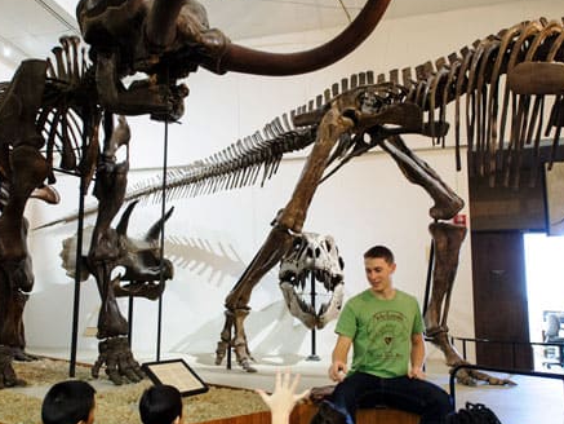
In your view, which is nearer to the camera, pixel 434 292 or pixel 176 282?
pixel 434 292

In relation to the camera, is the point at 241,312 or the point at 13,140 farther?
the point at 241,312

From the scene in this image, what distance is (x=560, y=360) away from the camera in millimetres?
7547

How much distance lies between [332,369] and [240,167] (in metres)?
3.97

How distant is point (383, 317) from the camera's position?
2.96 m

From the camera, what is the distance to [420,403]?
281 cm

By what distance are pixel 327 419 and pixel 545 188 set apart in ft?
22.0

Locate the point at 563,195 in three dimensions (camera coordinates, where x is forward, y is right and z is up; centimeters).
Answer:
(710, 406, 23)

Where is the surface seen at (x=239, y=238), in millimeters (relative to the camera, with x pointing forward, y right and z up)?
(7996, -616, -402)

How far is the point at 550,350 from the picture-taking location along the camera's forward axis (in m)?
7.94

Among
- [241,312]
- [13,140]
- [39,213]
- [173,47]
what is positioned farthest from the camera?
[39,213]

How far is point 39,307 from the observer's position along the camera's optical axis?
9.16 m

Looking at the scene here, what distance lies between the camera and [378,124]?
425 centimetres

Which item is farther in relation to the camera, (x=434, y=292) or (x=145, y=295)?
(x=145, y=295)

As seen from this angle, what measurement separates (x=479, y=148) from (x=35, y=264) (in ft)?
26.2

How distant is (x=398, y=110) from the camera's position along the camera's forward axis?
4.10 m

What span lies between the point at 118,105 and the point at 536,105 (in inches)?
107

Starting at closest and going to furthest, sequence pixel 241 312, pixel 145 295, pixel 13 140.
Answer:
pixel 13 140, pixel 241 312, pixel 145 295

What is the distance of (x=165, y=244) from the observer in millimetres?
8394

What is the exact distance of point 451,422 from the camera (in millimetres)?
1758

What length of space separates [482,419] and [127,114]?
2.71 m

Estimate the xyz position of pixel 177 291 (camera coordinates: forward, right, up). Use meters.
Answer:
(8.23, -1.57, -1.22)

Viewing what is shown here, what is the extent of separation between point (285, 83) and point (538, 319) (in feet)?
17.8
